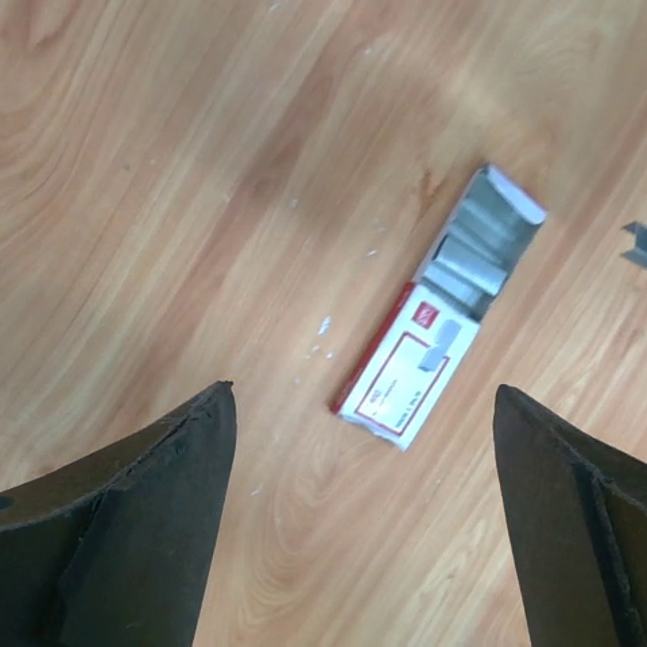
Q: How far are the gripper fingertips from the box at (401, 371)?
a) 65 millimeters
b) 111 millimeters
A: b
